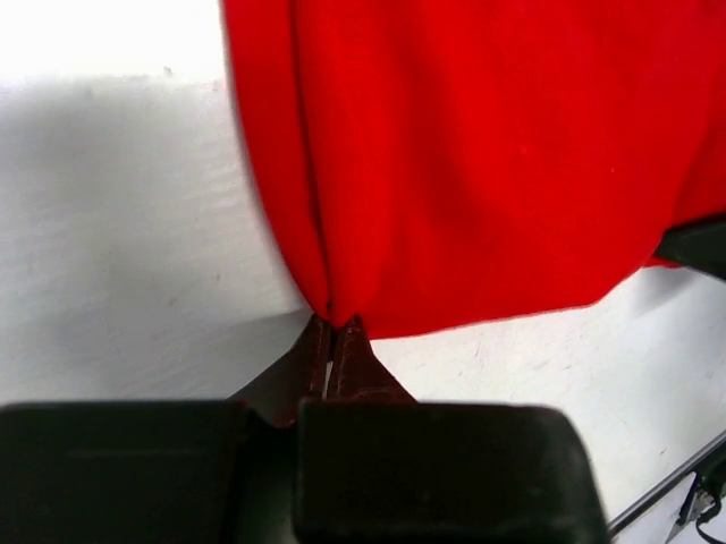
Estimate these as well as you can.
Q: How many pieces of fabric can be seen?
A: Just one
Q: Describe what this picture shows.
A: A dark gripper is pinching the edge of a piece of bright red fabric over a white, slightly marked surface, with another dark tip touching the fabric at the right.
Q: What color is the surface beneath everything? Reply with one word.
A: White
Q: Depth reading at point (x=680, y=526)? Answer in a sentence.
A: The depth at point (x=680, y=526) is 452 mm.
